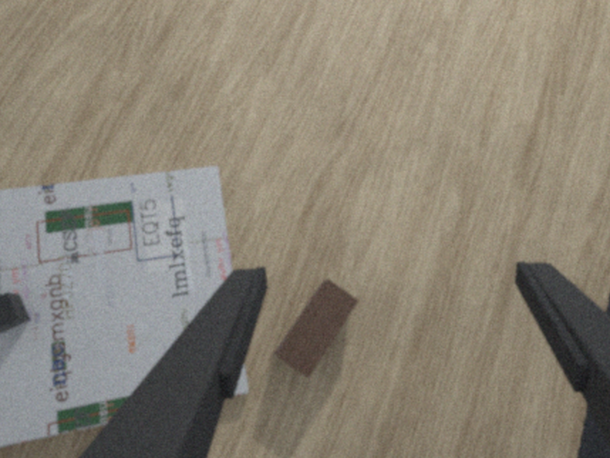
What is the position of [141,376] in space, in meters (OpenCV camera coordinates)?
(-0.106, 0.097, 0.351)

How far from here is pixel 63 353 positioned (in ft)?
1.147

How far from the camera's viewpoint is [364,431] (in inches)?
14.43

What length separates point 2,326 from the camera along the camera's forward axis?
0.332m

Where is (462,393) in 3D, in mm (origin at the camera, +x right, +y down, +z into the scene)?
(121, 125, 378)

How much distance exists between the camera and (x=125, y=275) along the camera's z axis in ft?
1.190

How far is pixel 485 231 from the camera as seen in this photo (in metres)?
0.406

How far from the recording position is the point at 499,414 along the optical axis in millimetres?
378

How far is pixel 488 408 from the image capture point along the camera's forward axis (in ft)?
1.239

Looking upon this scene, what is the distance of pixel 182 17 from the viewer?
41.7 cm
